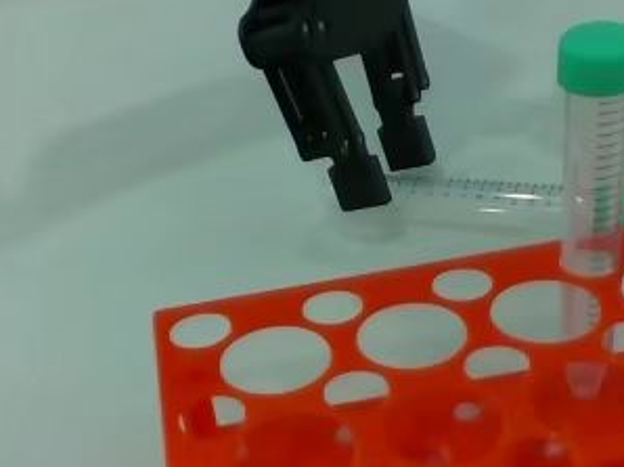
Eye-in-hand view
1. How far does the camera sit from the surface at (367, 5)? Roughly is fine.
466 mm
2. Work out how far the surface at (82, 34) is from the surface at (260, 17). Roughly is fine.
221 mm
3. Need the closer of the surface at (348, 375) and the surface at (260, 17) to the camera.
the surface at (348, 375)
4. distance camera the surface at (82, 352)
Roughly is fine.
439 mm
